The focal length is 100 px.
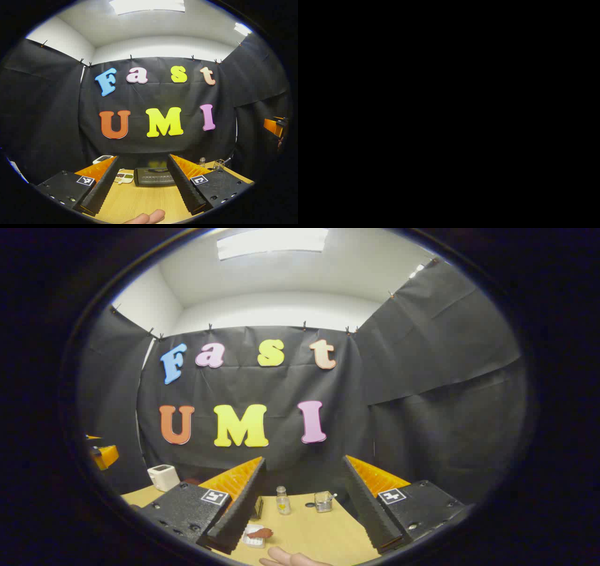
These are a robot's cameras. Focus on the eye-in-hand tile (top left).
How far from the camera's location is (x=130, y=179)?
1.805ft

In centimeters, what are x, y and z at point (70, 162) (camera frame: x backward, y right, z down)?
(-54.8, -67.3, 50.1)

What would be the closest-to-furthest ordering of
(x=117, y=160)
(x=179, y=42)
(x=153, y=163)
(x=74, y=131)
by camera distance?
1. (x=117, y=160)
2. (x=74, y=131)
3. (x=153, y=163)
4. (x=179, y=42)

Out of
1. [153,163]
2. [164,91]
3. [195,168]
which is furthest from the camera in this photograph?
[164,91]

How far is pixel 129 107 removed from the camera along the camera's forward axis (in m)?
0.905

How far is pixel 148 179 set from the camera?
1.456ft

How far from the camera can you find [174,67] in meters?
0.989

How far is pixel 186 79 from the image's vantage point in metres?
0.961

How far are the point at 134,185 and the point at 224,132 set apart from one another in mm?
948

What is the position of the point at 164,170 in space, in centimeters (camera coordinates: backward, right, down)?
(-44.8, 8.8, 35.7)

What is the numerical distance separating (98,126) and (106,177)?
0.861 m

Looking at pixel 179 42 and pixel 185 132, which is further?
pixel 179 42

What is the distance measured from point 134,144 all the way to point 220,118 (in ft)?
2.899

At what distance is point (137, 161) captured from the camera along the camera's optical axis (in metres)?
0.787

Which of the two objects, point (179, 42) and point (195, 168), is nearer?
point (195, 168)

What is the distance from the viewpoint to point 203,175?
66mm

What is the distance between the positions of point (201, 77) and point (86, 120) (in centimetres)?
128.9

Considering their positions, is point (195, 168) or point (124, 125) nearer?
point (195, 168)

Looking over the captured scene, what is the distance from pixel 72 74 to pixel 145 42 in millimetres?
1347

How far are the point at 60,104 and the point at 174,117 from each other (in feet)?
3.327

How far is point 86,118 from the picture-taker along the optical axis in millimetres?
779

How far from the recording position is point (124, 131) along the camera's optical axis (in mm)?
840

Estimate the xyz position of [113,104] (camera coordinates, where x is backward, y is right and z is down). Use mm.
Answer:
(-900, -341, -84)
